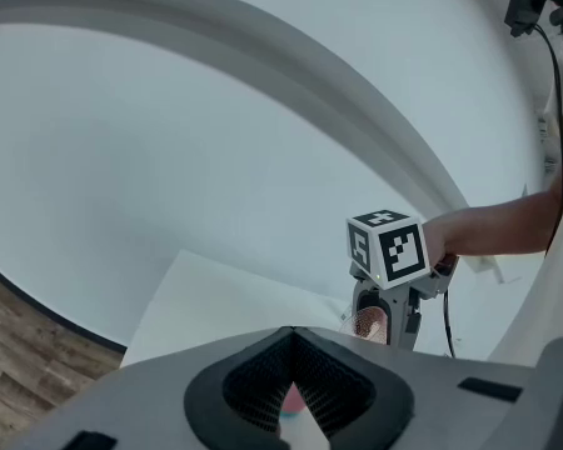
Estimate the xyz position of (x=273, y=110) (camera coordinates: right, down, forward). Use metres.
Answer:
(-0.030, -0.380, 0.579)

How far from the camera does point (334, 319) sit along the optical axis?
0.624 meters

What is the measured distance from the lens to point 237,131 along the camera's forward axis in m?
0.576

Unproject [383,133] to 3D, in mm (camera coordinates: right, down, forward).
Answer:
(406, -379, 668)

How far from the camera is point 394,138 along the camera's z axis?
65.0 cm

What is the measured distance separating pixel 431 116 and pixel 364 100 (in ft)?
0.876

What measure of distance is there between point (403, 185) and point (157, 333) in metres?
0.990

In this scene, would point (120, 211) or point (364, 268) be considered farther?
point (120, 211)

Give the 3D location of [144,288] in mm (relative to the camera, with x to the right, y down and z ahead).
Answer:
(-542, 241, 635)

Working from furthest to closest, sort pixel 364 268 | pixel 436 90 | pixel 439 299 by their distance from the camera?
pixel 439 299 > pixel 436 90 > pixel 364 268

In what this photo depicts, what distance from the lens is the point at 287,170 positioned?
641 millimetres

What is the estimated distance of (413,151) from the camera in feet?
2.158

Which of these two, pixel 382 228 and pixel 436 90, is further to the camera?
pixel 436 90

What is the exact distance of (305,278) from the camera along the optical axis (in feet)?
2.526

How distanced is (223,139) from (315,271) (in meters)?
0.612

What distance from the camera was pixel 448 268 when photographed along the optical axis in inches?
8.12

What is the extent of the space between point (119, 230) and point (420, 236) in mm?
835

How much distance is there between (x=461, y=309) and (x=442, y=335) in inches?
12.47

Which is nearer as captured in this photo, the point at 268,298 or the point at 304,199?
the point at 268,298

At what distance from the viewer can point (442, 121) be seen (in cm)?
54.7

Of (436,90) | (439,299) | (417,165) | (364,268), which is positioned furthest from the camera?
(439,299)

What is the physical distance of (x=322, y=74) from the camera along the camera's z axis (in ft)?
1.734

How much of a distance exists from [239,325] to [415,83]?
0.935 m
